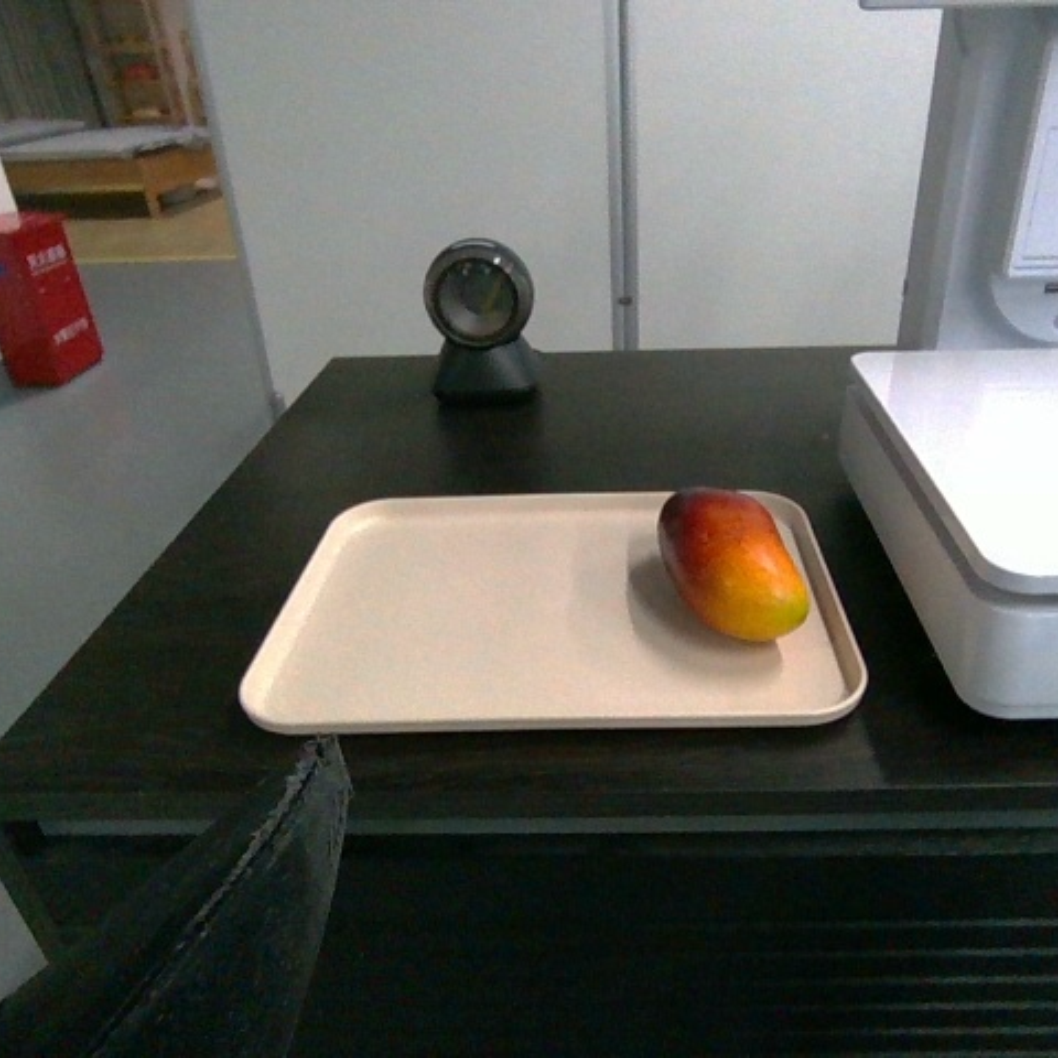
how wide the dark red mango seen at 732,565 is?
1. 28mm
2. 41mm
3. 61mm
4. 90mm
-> 3. 61mm
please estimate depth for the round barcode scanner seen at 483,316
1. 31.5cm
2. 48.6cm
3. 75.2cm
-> 3. 75.2cm
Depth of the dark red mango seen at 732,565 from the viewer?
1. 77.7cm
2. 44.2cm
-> 2. 44.2cm
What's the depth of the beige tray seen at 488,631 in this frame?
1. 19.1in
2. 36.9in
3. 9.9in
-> 1. 19.1in
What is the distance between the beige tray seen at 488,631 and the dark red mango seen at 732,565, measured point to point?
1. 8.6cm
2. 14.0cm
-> 2. 14.0cm
